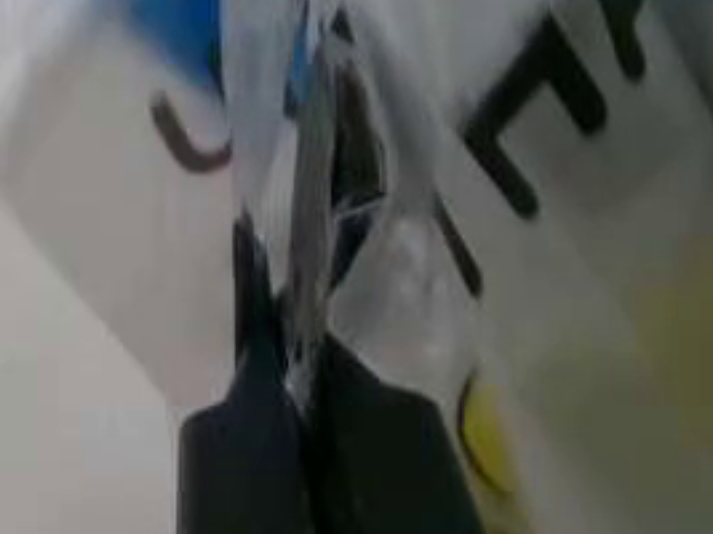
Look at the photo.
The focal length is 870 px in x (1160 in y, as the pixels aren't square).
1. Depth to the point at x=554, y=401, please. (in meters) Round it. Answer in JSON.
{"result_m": 0.24}
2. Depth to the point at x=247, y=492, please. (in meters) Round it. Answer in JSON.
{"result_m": 0.10}
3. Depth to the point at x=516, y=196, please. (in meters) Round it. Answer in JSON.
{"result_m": 0.23}
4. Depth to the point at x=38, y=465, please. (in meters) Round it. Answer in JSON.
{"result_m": 0.39}
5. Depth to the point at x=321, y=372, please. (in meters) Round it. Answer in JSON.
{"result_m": 0.13}
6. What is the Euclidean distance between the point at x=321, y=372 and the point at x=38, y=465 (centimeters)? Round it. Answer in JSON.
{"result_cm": 31}
